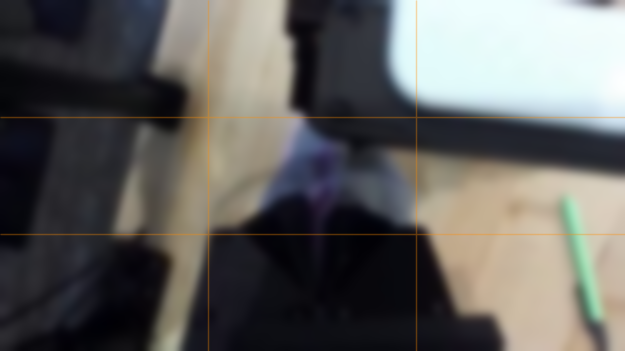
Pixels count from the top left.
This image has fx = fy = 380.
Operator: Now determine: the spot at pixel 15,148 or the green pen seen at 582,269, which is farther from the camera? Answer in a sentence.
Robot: Of the spot at pixel 15,148 and the green pen seen at 582,269, the camera is farther from the spot at pixel 15,148.
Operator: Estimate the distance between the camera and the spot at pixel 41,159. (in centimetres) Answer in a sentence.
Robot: The spot at pixel 41,159 appears at a camera distance of 137 cm.
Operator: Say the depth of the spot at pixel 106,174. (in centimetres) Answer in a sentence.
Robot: The z-distance from the camera to the spot at pixel 106,174 is 135 cm.
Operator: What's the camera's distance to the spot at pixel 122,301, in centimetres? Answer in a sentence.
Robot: The z-distance from the camera to the spot at pixel 122,301 is 39 cm.
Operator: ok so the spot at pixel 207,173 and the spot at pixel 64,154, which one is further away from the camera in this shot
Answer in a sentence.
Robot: Of the spot at pixel 207,173 and the spot at pixel 64,154, the camera is farther from the spot at pixel 64,154.
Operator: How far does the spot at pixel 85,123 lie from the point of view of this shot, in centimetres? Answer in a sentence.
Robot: The photo places the spot at pixel 85,123 at a depth of 134 cm.
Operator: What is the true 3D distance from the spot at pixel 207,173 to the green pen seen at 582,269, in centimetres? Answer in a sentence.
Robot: The spot at pixel 207,173 and the green pen seen at 582,269 are 36 cm apart.
